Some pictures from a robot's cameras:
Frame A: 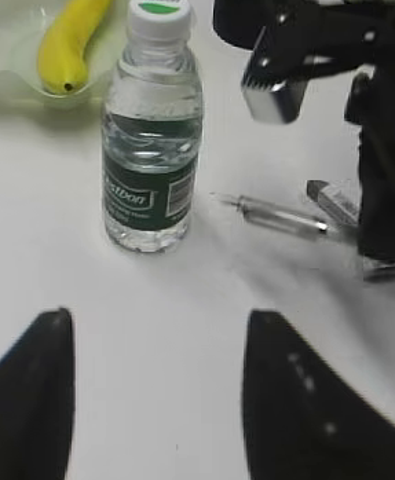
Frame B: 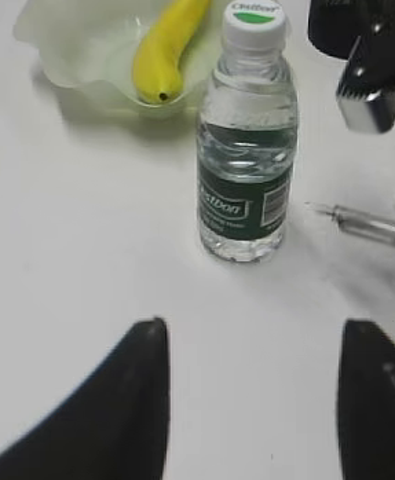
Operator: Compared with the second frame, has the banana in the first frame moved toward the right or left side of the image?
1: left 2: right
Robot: 1
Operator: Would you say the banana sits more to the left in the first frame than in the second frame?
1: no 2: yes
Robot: 2
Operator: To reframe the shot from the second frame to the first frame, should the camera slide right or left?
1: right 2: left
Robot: 1
